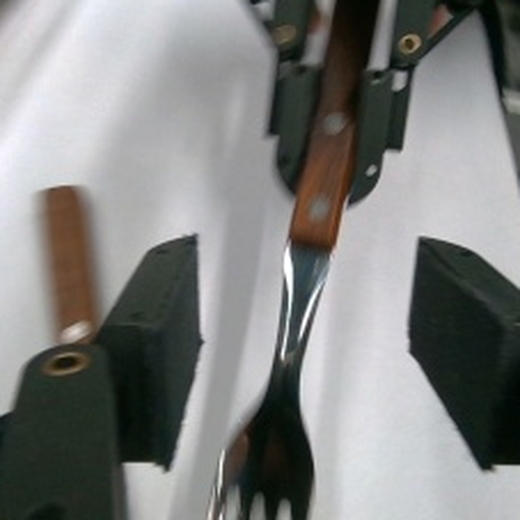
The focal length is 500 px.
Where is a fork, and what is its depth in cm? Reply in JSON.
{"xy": [264, 468], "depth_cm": 12.5}
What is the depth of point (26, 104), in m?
0.23
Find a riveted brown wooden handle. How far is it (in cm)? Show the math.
Position in the image: (69, 241)
Endpoints: (52, 265), (90, 262)
Span in the image = sqrt((90 - 52)^2 + (265 - 262)^2) = 38 px
Real span: about 1.3 cm
Distance from the camera = focal length * real span / span in the image = 500 * 1.3 / 38 = 17.1 cm
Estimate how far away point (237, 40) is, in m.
0.26
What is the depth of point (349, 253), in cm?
19.9
